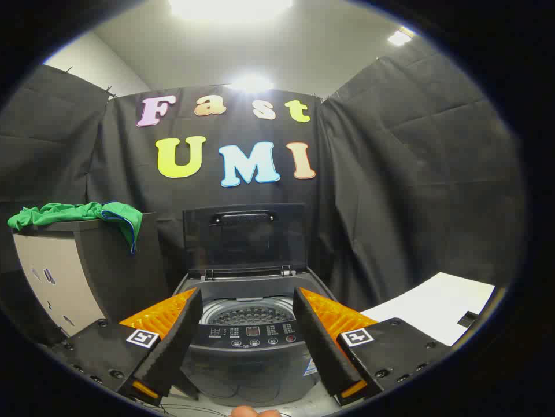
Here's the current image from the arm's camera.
Guess how far the washing machine at 250,330 is from the lens. Round it. -> Approximately 11 in.
how far away is pixel 265,244 from the camera in this shot
Round it. -> Approximately 21 in.
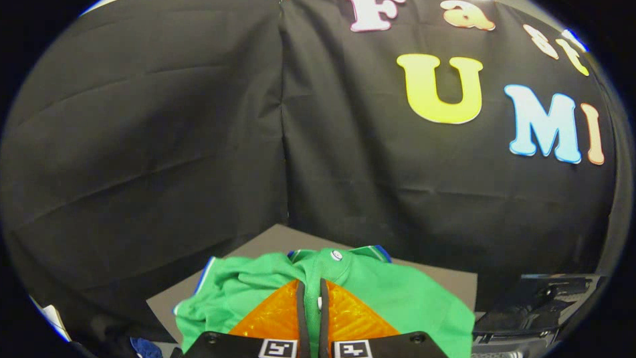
Guess how far the grey mat at 459,283 is from the lens. Round it. -> Approximately 9 in.
how far away is pixel 235,81 from the camera in this shot
Round it. -> Approximately 27 in.
